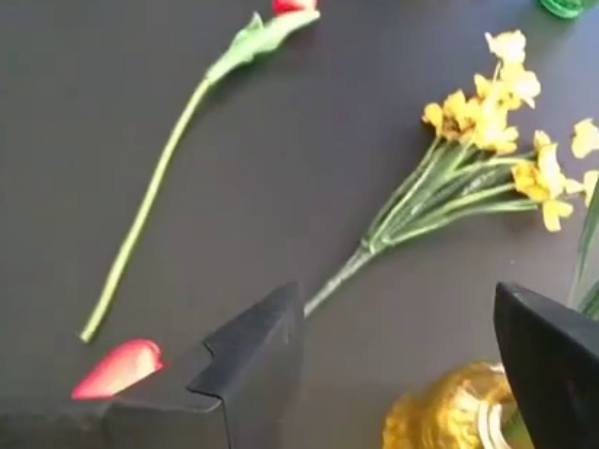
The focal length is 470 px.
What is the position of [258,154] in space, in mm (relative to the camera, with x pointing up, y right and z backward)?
(49, -28, -338)

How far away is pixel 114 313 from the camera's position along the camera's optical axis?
27.4 centimetres

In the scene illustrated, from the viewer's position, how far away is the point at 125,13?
387mm

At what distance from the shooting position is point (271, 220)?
0.314m

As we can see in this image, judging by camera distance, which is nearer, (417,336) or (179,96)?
(417,336)

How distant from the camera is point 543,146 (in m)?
0.356

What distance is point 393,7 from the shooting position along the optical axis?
441 millimetres

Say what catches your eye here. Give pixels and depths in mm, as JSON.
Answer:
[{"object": "vase", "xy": [464, 425], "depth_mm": 183}]

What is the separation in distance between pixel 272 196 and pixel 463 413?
18.6 centimetres

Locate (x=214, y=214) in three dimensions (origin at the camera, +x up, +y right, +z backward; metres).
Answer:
(0.006, -0.052, -0.311)

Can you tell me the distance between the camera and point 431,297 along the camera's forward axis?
0.988 feet

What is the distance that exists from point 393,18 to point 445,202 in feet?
0.686

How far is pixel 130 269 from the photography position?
0.943ft

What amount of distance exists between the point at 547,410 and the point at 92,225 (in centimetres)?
27.6

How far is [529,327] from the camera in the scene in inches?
3.27

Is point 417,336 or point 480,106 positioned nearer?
point 417,336

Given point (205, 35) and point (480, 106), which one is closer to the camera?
point (480, 106)

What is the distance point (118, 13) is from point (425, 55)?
253 mm
